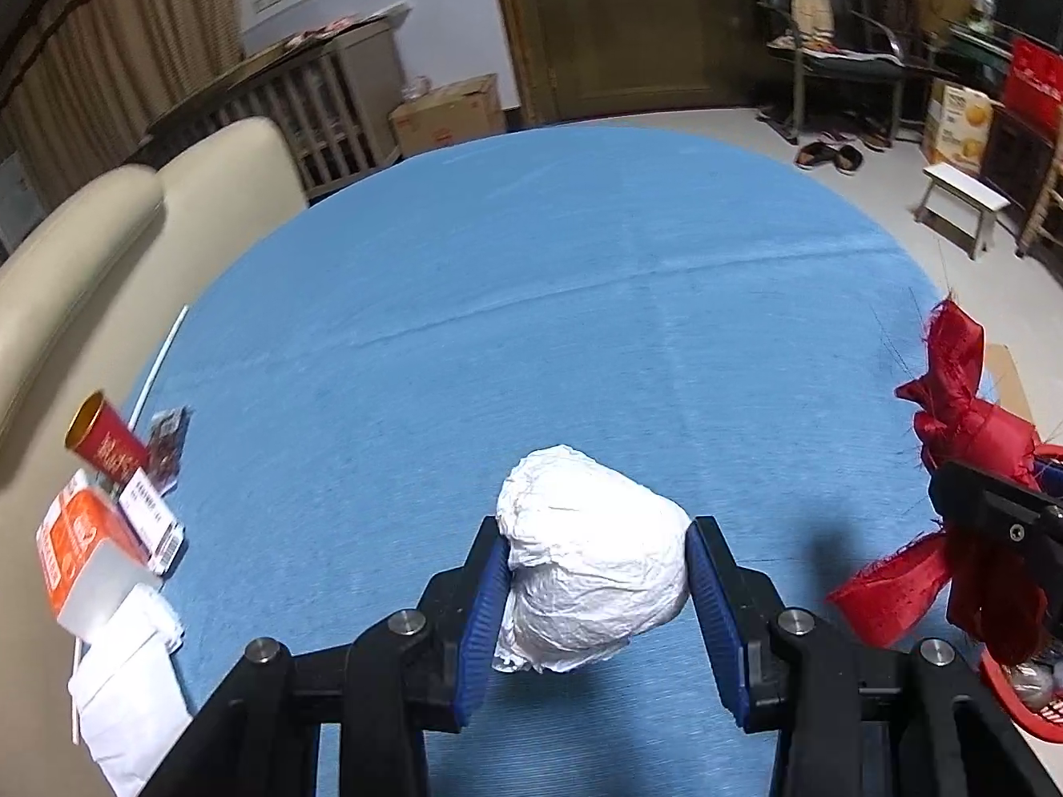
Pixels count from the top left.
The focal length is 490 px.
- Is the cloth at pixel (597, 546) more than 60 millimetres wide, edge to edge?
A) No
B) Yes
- A) No
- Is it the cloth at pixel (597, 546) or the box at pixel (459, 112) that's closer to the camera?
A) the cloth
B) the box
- A) the cloth
